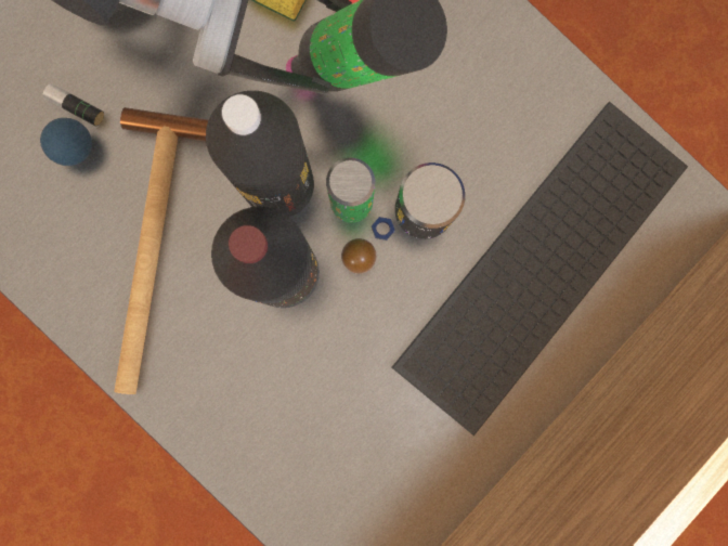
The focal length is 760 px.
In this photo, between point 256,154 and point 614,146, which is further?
point 614,146

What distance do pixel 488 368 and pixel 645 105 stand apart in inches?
48.24

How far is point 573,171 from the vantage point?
943mm

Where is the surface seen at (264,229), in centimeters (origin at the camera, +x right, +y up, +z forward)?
(-8.6, 3.8, 66.9)

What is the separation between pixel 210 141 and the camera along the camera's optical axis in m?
0.71

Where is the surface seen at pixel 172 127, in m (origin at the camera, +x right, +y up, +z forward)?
(-0.230, 0.175, 0.932)

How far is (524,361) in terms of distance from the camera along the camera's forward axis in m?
0.93

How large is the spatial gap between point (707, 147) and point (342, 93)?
1.27 meters

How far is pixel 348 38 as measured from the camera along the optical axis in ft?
2.28

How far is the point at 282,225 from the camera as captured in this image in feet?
2.28

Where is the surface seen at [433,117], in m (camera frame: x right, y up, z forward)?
(0.088, 0.196, 0.962)

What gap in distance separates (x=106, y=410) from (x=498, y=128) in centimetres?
125.1

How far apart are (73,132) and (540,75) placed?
0.57 m

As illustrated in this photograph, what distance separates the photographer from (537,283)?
36.62 inches

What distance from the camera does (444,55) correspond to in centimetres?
96.8

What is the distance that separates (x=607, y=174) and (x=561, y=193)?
0.06m

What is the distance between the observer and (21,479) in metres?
1.80

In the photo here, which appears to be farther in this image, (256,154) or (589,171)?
(589,171)

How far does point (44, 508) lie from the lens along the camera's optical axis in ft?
5.88

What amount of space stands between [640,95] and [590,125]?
104.5 cm
